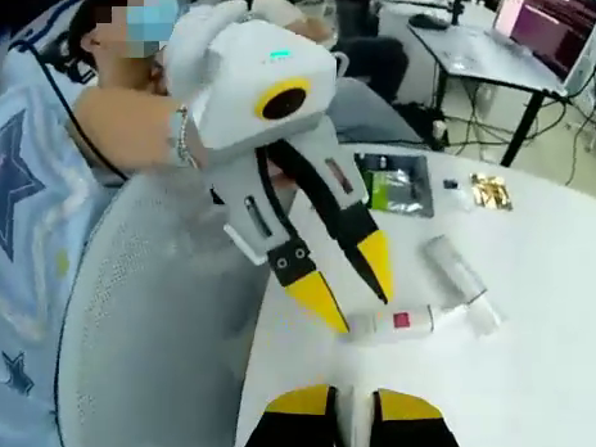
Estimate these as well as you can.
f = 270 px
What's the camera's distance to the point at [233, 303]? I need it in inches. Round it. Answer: It's 12 in away.
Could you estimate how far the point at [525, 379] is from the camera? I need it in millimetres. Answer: The point at [525, 379] sits about 177 mm away.
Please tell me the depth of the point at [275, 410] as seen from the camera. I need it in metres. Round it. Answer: 0.08 m or so.
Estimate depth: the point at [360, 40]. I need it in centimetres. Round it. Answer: Around 122 cm.
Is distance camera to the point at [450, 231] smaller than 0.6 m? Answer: Yes.
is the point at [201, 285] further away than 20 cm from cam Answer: Yes.
